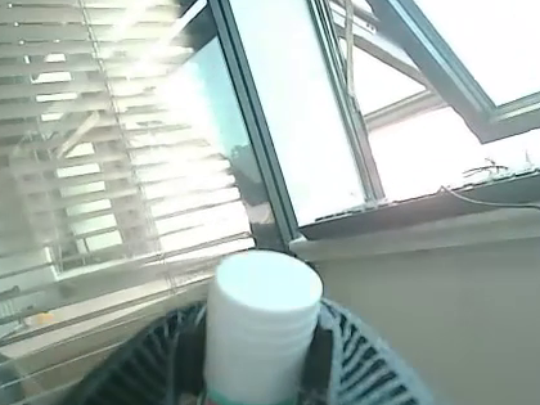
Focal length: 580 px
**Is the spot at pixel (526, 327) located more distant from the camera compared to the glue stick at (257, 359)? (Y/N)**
Y.

